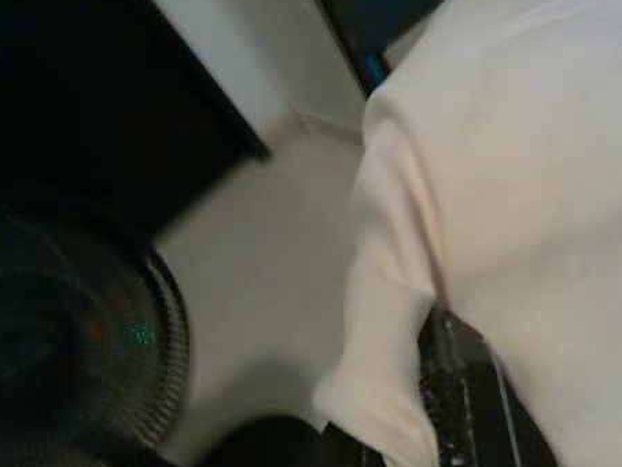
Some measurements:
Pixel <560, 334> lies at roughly 8.0 cm from the camera.
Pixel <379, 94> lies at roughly 14.3 cm from the camera.
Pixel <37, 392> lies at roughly 56.5 cm from the camera.
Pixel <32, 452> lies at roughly 56.0 cm from the camera.
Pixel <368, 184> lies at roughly 12.5 cm from the camera.
